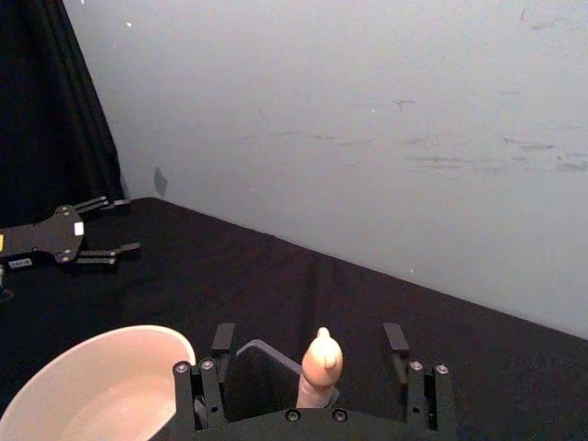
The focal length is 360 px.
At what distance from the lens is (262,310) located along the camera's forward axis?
0.43 meters

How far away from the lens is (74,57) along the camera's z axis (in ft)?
2.81

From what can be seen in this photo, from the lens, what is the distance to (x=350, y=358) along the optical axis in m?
0.35

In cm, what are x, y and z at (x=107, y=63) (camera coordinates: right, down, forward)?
(-41.5, -35.2, 80.4)

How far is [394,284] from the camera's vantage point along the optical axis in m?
0.45

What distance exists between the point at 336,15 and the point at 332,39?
0.03 meters

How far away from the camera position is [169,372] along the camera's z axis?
0.31 meters

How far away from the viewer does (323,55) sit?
42.7 cm

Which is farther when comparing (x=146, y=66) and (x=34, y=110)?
(x=34, y=110)

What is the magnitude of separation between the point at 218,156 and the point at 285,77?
0.734ft

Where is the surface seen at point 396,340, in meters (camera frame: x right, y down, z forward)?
(0.044, 0.050, 0.150)

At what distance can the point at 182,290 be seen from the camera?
0.49 m

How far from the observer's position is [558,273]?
1.122ft

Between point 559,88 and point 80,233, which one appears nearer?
point 559,88

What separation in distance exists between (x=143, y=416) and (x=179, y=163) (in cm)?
54.6

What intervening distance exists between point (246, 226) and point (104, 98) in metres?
0.53

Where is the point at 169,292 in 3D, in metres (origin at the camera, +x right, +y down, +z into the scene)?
(-0.168, 0.099, 0.494)

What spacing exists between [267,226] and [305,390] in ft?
1.55

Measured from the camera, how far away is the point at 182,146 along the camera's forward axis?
2.364 ft

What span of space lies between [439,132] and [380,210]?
122 millimetres

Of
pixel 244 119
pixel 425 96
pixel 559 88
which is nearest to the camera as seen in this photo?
pixel 559 88

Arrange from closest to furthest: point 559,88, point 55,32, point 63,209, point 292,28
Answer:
point 559,88, point 63,209, point 292,28, point 55,32

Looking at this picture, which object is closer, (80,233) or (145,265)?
(80,233)
